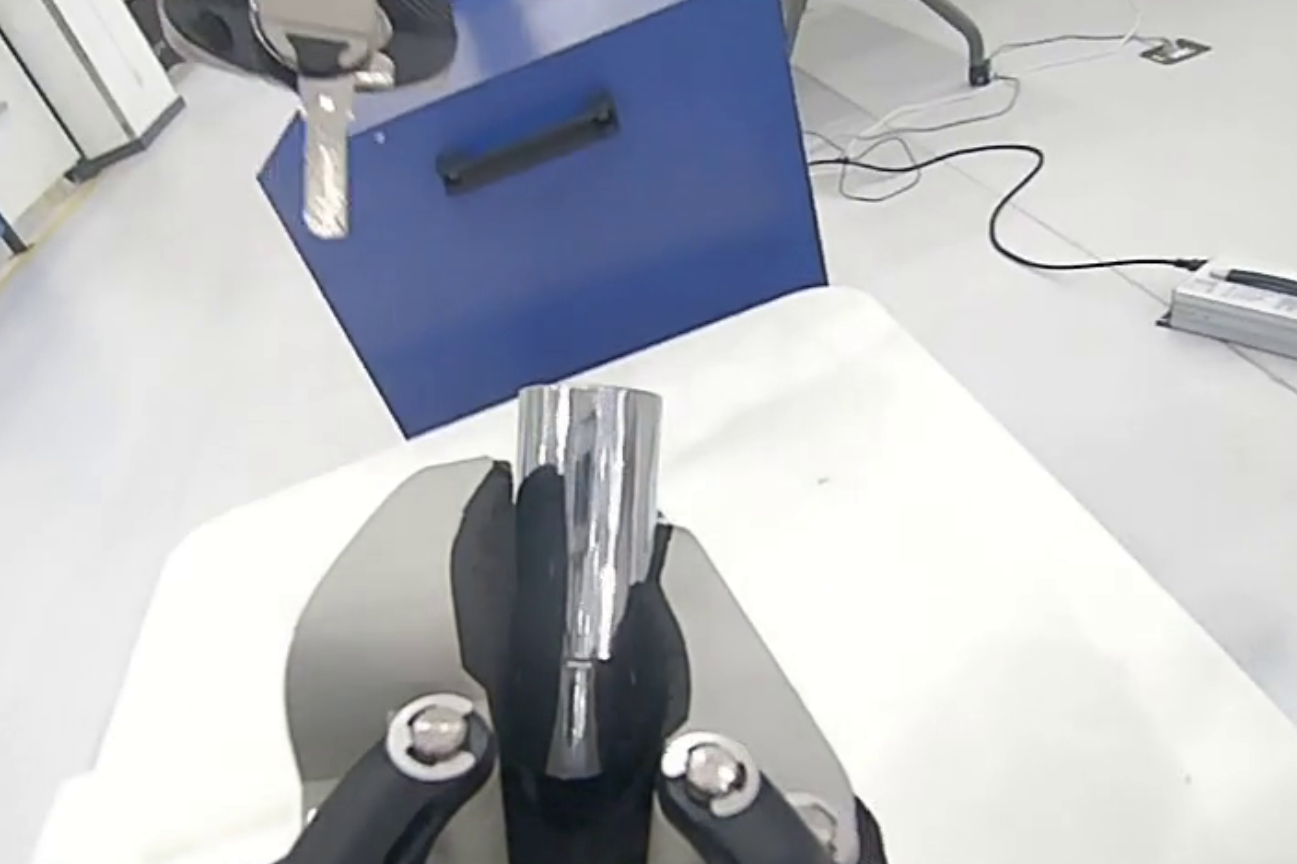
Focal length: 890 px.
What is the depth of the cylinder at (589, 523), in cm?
11.4
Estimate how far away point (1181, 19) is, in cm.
224.6
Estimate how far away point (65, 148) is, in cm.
541.3
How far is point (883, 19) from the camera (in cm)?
296.1
